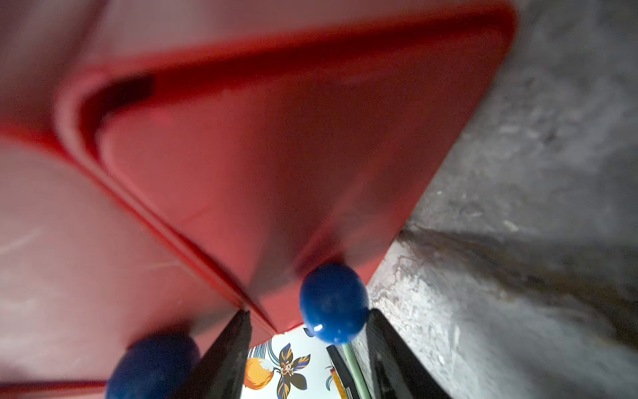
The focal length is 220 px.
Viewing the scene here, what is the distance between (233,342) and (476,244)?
3.21 inches

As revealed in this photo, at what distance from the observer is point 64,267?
0.161 ft

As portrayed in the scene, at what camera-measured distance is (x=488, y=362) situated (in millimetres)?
77

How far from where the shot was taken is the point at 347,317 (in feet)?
0.284

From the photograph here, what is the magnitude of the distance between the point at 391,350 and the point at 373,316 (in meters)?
0.018

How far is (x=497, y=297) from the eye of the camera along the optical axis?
0.218 feet

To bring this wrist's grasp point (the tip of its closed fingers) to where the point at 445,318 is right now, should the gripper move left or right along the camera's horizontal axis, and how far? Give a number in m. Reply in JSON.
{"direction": "right", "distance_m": 0.056}

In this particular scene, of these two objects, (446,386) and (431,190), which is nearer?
(431,190)

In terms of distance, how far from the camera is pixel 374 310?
93 millimetres

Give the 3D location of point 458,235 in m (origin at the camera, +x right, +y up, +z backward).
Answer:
(0.049, -0.012, -0.074)

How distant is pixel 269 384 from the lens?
1.873 ft

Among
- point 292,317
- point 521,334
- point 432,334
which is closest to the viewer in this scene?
point 521,334

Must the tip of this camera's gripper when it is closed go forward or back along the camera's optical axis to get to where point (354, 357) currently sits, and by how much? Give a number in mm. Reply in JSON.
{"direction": "forward", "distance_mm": 206}

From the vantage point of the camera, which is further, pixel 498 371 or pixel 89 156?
pixel 498 371

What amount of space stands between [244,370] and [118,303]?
42 mm

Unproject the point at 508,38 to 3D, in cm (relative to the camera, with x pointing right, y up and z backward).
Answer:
(4.0, 2.9, -4.4)

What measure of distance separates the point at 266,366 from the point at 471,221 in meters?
0.673

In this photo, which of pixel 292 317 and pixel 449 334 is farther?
pixel 292 317

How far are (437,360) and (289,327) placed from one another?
8.8cm

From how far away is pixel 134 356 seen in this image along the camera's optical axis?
8.0 centimetres

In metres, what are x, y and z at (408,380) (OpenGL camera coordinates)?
(0.028, -0.049, -0.063)

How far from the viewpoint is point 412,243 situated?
0.100 m

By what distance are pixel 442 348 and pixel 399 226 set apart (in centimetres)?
5.6

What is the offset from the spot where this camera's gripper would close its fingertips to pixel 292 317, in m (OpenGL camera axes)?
(-0.010, -0.018, -0.039)

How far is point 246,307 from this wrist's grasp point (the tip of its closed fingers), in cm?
2.8

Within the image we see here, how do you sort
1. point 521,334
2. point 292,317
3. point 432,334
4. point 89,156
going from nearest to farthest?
point 89,156 → point 521,334 → point 432,334 → point 292,317

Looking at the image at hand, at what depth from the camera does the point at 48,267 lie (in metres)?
0.048
